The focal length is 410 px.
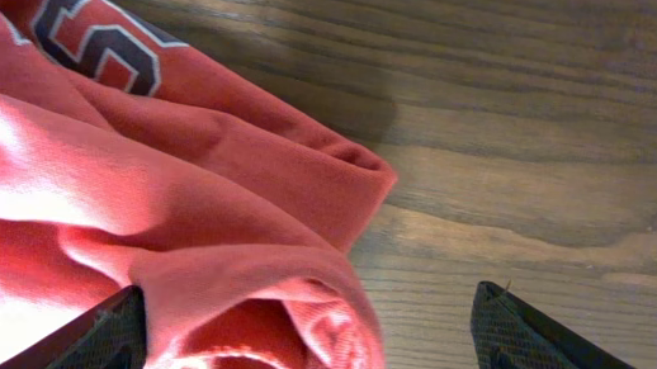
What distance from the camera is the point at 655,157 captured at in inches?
7.22

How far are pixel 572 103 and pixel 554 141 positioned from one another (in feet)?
0.056

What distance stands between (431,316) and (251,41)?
142 mm

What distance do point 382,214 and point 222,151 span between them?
0.072 meters

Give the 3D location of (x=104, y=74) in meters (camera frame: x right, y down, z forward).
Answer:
(-0.082, -0.040, 0.145)

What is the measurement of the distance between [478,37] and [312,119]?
0.242 ft

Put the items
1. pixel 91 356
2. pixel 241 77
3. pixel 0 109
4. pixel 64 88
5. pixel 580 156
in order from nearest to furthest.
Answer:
1. pixel 91 356
2. pixel 0 109
3. pixel 64 88
4. pixel 241 77
5. pixel 580 156

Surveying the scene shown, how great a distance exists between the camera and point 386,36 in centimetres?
15.9

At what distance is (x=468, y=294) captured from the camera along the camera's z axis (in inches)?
7.46

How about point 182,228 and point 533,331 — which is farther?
point 182,228

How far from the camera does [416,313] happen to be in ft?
0.619

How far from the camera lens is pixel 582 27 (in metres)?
0.167

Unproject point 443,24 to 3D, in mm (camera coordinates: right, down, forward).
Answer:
(45, -63, 161)

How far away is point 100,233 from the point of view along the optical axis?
0.371 feet

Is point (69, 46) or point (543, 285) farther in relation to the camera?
point (543, 285)

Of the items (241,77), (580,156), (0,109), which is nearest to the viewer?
(0,109)

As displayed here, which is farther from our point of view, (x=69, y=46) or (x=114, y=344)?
(x=69, y=46)

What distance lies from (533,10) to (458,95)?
44mm

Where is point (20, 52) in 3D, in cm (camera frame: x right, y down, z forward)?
(-9.9, -4.2, 12.4)

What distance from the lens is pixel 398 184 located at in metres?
0.174

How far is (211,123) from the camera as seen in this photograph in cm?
14.5

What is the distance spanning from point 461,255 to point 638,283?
8.7 cm

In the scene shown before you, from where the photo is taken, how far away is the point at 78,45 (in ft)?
0.463
